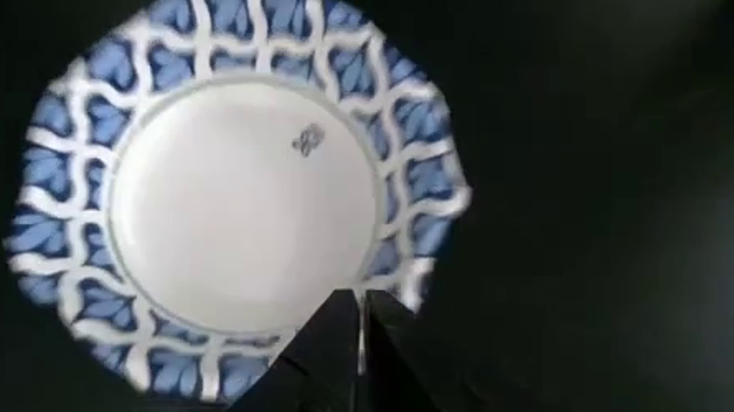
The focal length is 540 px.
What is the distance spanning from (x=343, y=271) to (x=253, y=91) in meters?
0.095

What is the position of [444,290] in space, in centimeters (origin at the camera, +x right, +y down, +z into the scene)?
(3.5, 3.9, 25.0)

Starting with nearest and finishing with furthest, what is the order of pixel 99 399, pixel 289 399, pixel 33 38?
pixel 289 399 → pixel 99 399 → pixel 33 38

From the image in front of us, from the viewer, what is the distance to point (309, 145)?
25.2 centimetres

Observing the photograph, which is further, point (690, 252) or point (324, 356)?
point (690, 252)

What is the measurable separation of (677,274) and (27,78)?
331mm

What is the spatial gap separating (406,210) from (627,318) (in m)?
0.115

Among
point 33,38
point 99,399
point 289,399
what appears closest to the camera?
point 289,399

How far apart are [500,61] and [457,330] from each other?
0.139 m

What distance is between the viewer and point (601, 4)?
30.2 cm

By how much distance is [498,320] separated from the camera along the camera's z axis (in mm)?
250

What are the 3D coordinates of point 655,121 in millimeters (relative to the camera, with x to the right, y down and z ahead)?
(144, -42, 286)

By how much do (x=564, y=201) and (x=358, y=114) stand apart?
108 mm

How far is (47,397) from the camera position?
21.9cm

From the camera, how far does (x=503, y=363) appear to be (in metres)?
0.245

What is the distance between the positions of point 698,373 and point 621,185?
92 mm

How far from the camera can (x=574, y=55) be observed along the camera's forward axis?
29.2 cm

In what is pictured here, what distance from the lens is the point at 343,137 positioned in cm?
25.5

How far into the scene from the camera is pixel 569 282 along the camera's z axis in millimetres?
258

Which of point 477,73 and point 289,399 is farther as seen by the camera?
point 477,73

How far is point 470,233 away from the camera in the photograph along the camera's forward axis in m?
0.259

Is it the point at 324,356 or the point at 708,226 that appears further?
the point at 708,226

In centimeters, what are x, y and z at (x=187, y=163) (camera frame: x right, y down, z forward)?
(-8.3, -1.9, 24.2)
